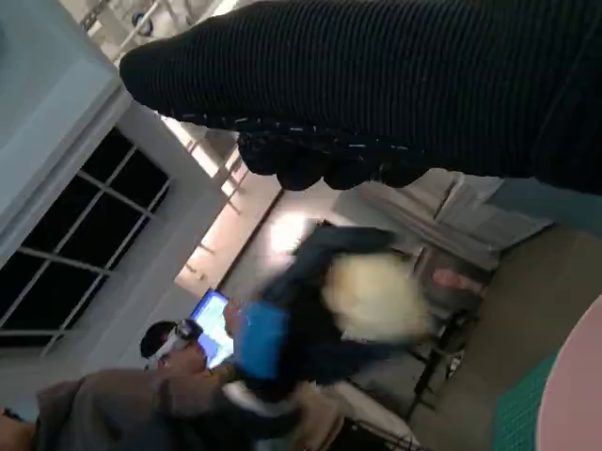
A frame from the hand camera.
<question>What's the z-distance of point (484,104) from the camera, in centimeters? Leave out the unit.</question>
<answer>6.4</answer>
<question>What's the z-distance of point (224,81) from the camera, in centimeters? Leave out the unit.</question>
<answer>7.9</answer>
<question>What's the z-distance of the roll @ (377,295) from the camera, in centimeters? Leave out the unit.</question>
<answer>19.8</answer>
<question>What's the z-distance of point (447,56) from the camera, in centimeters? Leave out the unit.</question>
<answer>6.4</answer>
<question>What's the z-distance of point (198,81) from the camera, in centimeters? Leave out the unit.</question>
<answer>8.0</answer>
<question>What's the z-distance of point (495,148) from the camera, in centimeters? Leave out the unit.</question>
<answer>6.6</answer>
